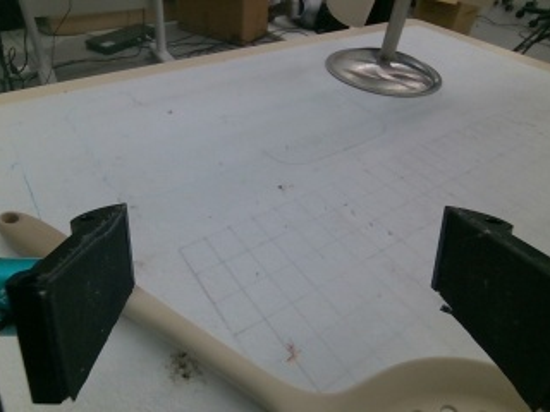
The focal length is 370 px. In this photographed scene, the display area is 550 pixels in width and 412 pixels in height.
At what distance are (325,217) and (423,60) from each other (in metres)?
0.381

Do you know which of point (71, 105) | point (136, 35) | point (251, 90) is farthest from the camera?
point (136, 35)

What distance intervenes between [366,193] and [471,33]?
3168 millimetres

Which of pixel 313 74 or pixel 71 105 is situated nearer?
pixel 71 105

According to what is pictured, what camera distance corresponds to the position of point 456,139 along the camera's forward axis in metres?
0.384

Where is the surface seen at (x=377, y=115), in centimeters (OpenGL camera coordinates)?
(10.8, 9.6, -40.6)

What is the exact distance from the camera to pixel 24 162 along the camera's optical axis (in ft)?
0.959

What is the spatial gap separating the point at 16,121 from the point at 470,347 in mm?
408

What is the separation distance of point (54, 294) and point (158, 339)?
5.90 inches

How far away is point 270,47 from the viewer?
21.00 inches

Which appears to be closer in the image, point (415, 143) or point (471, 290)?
point (471, 290)

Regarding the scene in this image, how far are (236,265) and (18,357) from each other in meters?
0.128

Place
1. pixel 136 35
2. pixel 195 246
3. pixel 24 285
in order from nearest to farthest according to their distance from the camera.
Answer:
pixel 24 285, pixel 195 246, pixel 136 35

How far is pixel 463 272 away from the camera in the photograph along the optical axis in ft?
0.303

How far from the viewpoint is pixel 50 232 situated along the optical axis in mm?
221

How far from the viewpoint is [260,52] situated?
51.5cm

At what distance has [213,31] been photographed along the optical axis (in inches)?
90.20

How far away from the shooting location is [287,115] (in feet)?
1.273

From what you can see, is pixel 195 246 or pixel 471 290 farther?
pixel 195 246

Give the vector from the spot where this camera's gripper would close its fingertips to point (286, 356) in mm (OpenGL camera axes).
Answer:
(5, -72, -84)

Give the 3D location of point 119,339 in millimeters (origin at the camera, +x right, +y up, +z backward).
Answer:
(-83, -71, -193)

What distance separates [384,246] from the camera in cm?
26.4

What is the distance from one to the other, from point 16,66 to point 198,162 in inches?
77.72

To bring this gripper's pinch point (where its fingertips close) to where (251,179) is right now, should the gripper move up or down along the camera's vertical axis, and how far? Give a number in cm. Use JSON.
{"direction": "up", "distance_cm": 2.9}

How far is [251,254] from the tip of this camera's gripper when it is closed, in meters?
0.136

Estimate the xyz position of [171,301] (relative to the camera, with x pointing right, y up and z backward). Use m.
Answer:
(-0.061, -0.056, -0.213)

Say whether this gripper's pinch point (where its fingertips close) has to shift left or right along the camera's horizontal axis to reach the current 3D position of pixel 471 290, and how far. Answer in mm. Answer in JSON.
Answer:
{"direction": "right", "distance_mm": 44}
